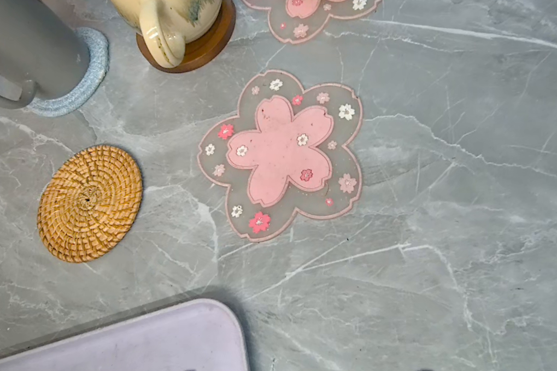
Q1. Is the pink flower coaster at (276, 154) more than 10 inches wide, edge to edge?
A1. No.

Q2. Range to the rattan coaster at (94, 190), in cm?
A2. 35.0

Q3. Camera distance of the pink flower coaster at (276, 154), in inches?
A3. 13.0

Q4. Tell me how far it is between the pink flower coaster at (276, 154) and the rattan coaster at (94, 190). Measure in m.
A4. 0.179

